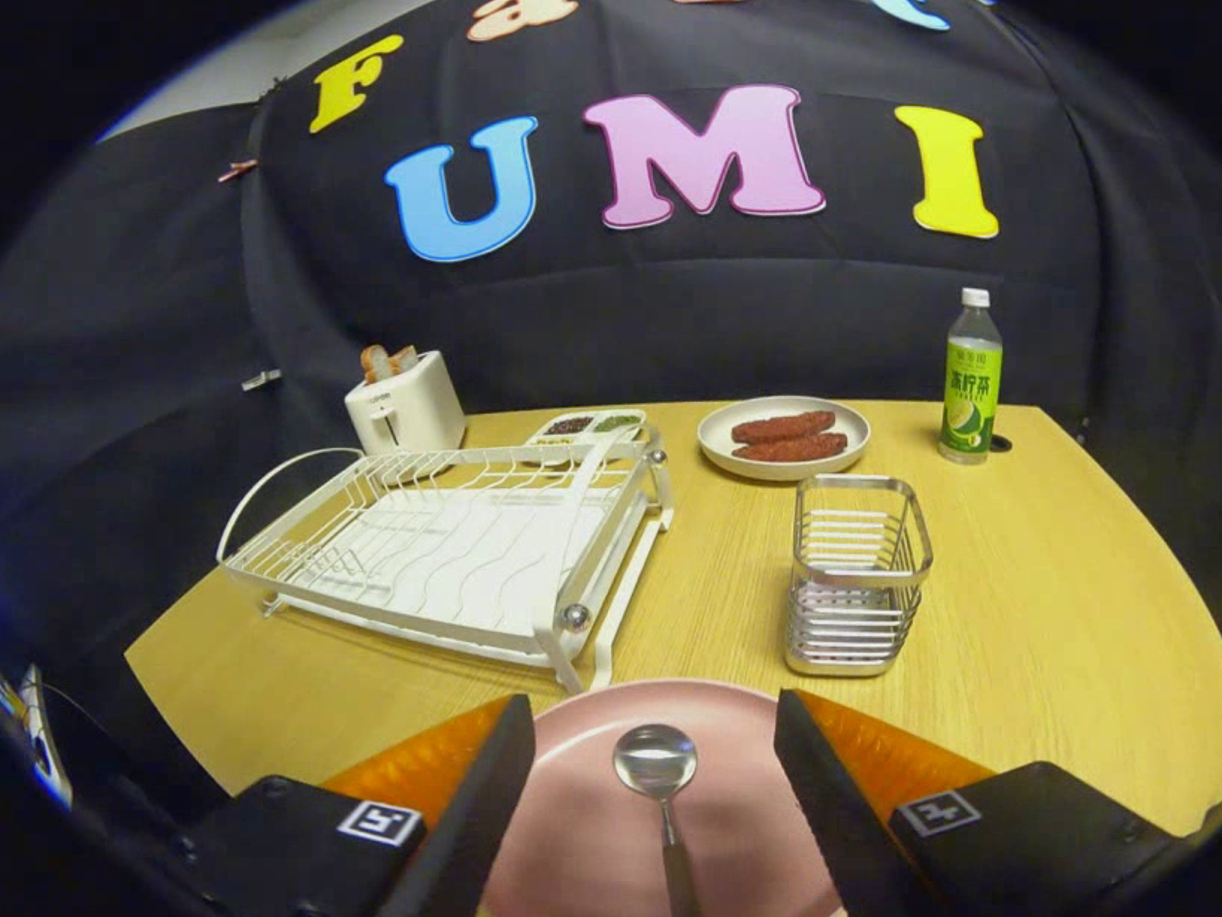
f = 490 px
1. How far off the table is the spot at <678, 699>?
1.1 in
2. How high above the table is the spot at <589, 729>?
0.8 in
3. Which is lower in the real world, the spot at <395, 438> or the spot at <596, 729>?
the spot at <596, 729>
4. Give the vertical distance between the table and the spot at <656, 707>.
0.9 in
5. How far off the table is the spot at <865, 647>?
0.9 in
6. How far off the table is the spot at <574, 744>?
0.7 in
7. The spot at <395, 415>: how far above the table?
4.4 in
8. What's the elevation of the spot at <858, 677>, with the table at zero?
0.0 in
